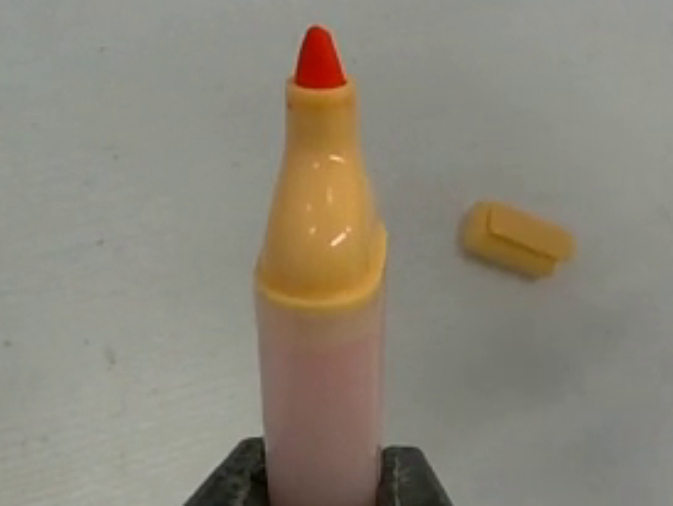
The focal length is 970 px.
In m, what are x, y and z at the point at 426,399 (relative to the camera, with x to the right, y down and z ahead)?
(0.035, 0.057, 0.373)

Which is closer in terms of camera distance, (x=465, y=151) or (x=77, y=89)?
(x=77, y=89)

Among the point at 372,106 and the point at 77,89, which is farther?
the point at 372,106

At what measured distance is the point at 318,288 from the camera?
0.343 ft

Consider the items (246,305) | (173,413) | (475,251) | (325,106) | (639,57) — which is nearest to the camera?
(325,106)

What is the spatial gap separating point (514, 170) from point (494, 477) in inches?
5.50

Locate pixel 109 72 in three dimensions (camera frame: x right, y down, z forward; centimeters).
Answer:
(-8.4, -6.6, 37.1)

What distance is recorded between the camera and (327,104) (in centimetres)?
10.2

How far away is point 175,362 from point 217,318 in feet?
0.08

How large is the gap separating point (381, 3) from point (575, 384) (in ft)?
0.61

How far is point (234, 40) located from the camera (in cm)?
39.9

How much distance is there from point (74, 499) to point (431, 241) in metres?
0.18

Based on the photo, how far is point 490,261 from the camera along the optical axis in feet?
1.34

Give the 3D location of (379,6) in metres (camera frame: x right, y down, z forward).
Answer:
(0.019, -0.107, 0.436)

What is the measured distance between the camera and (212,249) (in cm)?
36.1

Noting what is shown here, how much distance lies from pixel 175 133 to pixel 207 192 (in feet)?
0.09

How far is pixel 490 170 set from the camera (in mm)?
428

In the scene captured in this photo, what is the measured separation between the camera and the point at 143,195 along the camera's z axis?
14.11 inches

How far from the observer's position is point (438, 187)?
16.24 inches

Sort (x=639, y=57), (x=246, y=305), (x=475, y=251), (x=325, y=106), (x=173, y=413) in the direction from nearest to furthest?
(x=325, y=106)
(x=173, y=413)
(x=246, y=305)
(x=475, y=251)
(x=639, y=57)

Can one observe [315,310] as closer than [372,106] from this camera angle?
Yes

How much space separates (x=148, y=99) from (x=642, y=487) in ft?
0.84

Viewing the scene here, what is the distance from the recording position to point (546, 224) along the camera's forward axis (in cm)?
40.7
